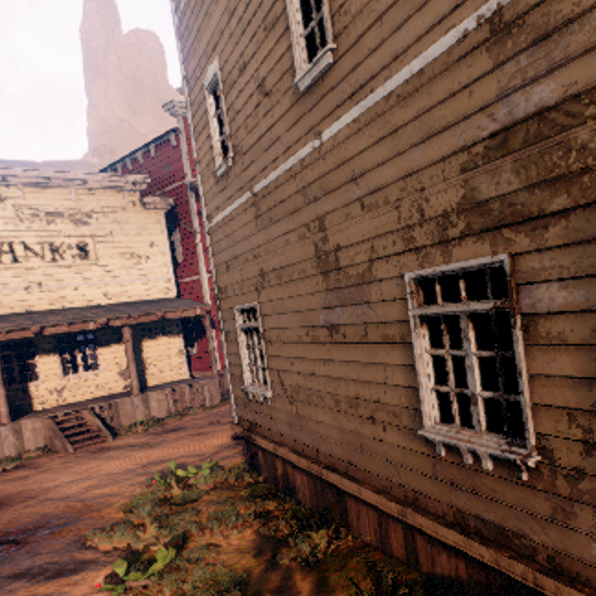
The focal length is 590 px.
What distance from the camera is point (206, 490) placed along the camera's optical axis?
11.2m

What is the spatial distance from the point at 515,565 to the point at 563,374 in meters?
1.63

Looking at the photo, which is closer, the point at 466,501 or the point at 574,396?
the point at 574,396

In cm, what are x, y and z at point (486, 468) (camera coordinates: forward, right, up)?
(454, 153, -138)

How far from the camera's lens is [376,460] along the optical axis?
6450 mm

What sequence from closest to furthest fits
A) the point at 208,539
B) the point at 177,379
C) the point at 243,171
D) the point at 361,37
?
1. the point at 361,37
2. the point at 208,539
3. the point at 243,171
4. the point at 177,379

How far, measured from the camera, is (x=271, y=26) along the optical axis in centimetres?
767

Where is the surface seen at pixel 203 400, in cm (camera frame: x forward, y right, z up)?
(2213, -339, -383)

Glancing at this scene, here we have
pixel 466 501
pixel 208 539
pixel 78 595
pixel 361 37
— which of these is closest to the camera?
pixel 466 501

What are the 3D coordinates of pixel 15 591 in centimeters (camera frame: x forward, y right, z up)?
(804, -368, -389)

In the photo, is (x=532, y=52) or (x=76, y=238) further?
(x=76, y=238)

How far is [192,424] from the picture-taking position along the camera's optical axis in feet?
62.1

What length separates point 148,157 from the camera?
2746 centimetres

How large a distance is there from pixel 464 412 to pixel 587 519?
6291 millimetres

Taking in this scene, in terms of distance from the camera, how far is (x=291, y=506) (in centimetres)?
938

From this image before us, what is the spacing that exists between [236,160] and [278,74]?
230cm

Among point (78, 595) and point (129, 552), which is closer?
point (78, 595)

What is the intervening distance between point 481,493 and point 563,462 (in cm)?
108

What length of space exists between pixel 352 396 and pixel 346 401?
22 centimetres

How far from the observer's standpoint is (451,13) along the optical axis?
441 cm

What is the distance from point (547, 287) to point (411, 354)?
1897 mm

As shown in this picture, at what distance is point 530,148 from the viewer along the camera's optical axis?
3.81m

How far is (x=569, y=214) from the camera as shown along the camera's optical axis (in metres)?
3.55
